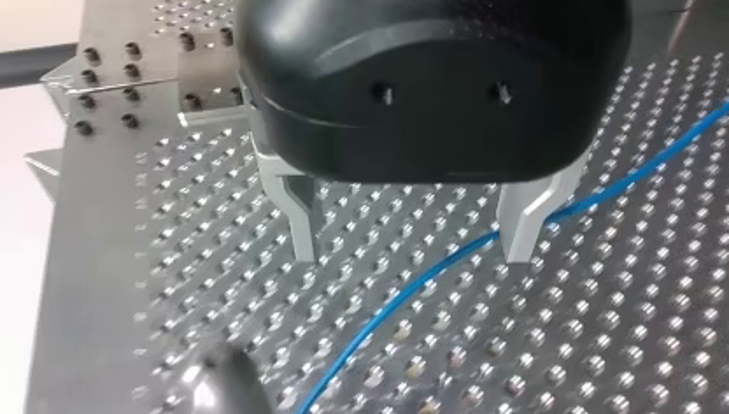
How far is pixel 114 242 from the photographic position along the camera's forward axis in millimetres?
295

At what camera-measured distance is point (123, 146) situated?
34.8 centimetres

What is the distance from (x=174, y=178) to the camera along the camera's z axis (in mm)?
329

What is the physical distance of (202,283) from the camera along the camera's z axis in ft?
0.908

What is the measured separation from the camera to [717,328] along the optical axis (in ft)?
0.842

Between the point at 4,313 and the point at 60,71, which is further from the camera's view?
the point at 60,71

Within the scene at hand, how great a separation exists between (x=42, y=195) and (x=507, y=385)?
0.967ft

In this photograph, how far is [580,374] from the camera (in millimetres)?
241

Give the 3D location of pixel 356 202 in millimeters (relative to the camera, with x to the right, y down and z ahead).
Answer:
(-5, -3, 314)

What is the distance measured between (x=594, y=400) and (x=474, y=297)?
7.1cm

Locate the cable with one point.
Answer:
(407, 292)

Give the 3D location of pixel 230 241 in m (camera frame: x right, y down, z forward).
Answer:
(-0.074, 0.019, 0.295)

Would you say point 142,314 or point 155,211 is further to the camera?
point 155,211

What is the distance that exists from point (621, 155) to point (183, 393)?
29.0 centimetres

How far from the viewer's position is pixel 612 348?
0.250 meters

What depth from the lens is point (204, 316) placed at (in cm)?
26.4

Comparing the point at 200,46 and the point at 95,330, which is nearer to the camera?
the point at 95,330

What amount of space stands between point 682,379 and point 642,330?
0.028 meters
